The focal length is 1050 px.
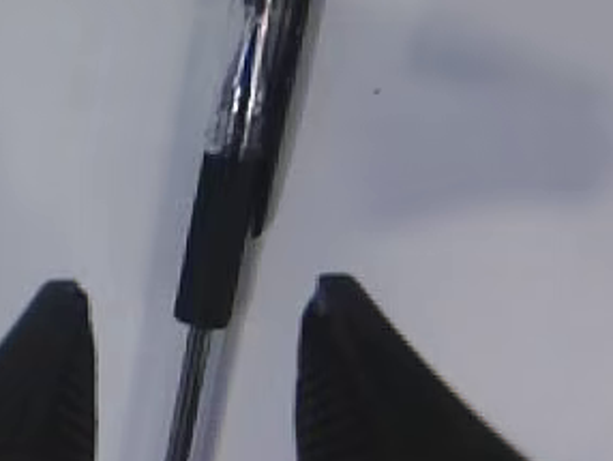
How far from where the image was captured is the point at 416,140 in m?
0.184

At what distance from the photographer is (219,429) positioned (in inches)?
7.75

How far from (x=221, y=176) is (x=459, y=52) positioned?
4.6 cm

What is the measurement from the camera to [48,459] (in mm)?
92

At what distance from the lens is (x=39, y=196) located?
0.633 feet

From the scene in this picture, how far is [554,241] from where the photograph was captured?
18.5 cm

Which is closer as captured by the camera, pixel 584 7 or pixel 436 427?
pixel 436 427

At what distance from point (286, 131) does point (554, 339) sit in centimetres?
5.7

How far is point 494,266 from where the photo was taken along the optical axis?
18.7 centimetres

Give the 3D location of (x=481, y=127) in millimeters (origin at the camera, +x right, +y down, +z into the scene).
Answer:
(30, -18, 183)

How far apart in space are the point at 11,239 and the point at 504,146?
0.091 m

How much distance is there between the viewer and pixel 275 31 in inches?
7.00

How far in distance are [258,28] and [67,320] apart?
0.284 feet

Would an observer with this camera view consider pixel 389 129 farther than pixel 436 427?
Yes

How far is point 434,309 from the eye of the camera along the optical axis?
0.621 feet

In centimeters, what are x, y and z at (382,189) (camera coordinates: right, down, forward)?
(1.3, -0.7, 18.6)

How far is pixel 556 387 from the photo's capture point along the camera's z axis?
18.9cm

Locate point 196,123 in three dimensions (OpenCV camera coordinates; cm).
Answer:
(-2.0, -1.9, 18.8)

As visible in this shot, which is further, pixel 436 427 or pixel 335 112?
pixel 335 112

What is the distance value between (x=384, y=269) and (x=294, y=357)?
2.3 cm

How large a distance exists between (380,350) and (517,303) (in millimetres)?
91
